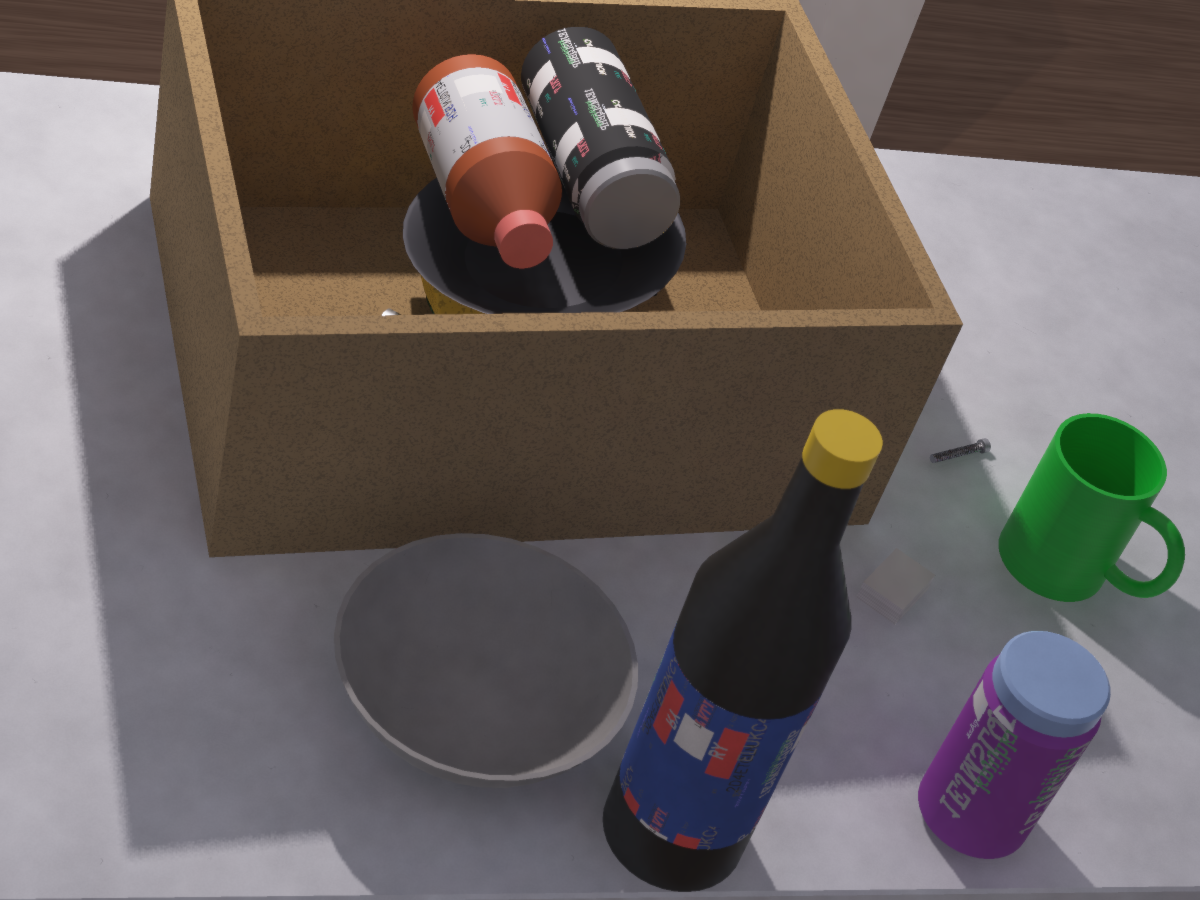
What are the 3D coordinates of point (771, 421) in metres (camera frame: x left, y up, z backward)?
(-0.097, 0.016, -1.179)

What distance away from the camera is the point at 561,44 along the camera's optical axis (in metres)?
1.248

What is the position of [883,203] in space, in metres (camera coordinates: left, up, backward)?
(-0.165, 0.143, -1.217)

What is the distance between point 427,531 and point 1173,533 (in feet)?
1.415

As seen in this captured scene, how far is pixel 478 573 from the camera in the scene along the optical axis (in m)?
1.139

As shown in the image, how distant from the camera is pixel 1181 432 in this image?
1.402m

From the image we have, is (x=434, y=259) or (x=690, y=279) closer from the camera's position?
(x=434, y=259)

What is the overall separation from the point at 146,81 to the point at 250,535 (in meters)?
1.694

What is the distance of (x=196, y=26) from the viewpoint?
118.7cm

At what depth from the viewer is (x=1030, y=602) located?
4.139ft

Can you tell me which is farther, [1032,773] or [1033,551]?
[1033,551]

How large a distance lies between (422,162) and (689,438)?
0.304 metres

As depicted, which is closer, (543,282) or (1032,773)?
(1032,773)

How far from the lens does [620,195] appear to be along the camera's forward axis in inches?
46.15

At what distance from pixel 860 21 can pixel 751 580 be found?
171.8cm

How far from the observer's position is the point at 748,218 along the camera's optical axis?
140.1 cm

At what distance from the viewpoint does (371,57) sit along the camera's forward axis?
1280 mm
